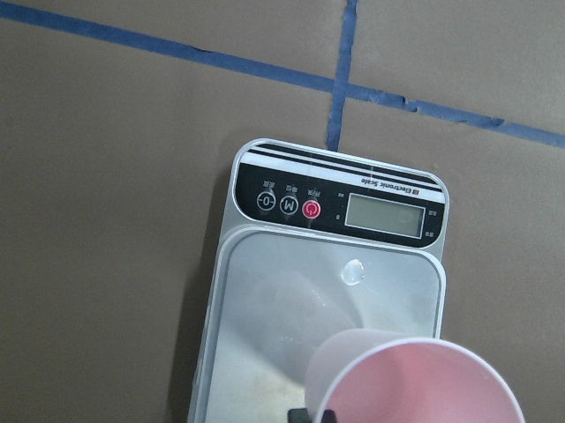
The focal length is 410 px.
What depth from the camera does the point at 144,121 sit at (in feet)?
0.851

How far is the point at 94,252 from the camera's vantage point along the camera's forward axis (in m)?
0.252

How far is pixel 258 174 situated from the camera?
0.251 meters

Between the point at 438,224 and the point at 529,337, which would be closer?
the point at 438,224

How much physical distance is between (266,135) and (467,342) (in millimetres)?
212

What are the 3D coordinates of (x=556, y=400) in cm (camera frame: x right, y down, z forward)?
(21.5, 14.7, 32.1)

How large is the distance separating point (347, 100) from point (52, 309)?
233 mm

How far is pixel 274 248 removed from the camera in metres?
0.237

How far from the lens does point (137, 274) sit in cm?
25.6

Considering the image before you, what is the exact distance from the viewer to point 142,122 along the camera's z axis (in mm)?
259

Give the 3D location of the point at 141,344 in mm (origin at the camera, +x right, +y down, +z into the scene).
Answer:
(-88, 81, 256)

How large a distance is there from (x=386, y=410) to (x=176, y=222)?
166mm

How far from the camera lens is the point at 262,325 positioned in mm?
234

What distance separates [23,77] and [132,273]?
0.135 m

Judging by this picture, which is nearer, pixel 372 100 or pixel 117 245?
pixel 117 245

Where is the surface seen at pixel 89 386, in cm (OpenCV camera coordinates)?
(-11.8, 10.5, 25.0)

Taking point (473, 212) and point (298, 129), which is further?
point (473, 212)

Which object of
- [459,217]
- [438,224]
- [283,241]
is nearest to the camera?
[283,241]

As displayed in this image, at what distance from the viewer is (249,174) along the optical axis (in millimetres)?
250

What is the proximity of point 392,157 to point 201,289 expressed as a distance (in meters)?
0.161

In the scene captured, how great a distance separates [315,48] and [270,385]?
0.721 feet

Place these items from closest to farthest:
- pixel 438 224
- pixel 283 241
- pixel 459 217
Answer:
pixel 283 241
pixel 438 224
pixel 459 217

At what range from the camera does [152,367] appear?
25.7cm
